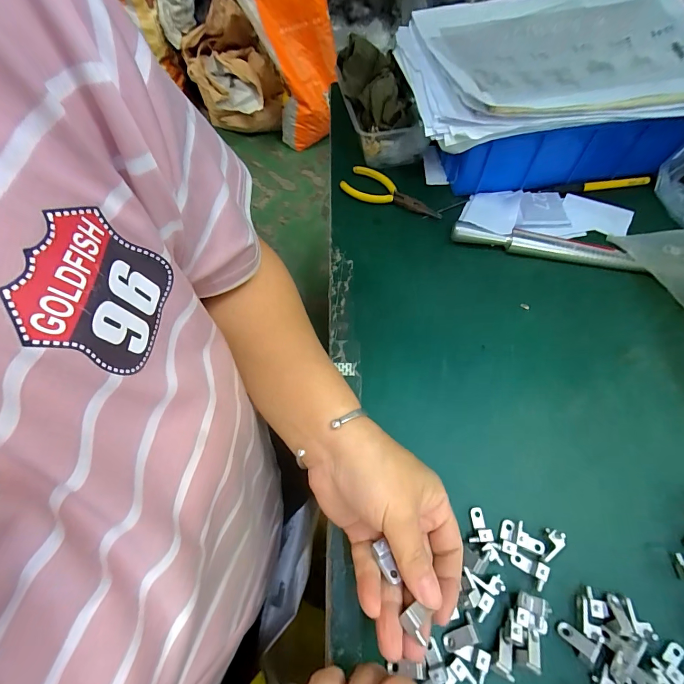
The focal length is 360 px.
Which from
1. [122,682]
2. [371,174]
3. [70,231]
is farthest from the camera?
[371,174]

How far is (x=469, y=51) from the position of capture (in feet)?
1.339

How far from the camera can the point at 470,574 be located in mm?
252

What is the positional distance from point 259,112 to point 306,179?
1.518ft

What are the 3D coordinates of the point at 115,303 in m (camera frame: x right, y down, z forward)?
(-0.095, -0.016, 0.152)

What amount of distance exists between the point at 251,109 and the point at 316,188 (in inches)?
24.02

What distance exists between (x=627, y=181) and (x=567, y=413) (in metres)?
0.303

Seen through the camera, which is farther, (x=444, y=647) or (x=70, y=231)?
(x=444, y=647)

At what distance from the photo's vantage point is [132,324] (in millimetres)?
161

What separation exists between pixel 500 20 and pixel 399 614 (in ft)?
1.905

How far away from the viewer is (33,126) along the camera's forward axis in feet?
0.388

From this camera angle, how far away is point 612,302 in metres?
0.361

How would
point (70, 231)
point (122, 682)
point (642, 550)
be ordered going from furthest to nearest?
1. point (642, 550)
2. point (122, 682)
3. point (70, 231)

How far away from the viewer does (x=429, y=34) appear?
413 millimetres

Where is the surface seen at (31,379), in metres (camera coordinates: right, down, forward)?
(-0.110, 0.013, 0.128)

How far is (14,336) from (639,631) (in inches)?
14.82

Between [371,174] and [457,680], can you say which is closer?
[457,680]

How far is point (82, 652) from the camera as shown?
15.7 centimetres

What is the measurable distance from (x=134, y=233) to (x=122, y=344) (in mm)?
48

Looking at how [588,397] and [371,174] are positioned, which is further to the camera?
[371,174]

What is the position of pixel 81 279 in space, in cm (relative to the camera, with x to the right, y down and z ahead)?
(-9.9, -2.4, 13.7)

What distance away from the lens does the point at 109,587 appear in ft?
0.539

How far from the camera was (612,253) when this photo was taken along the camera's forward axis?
370mm
